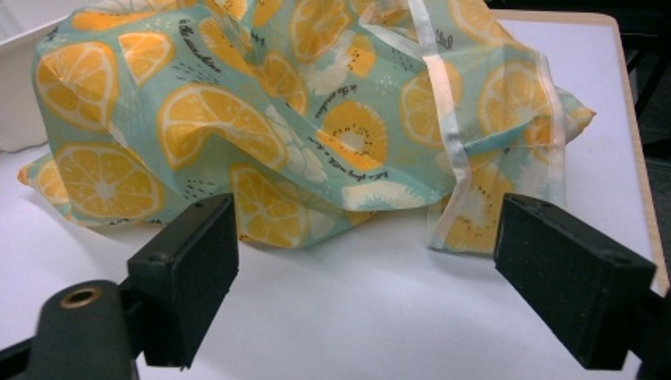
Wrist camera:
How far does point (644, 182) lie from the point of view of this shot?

20.3 cm.

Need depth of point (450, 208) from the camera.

16.3 cm.

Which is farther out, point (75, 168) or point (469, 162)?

Point (75, 168).

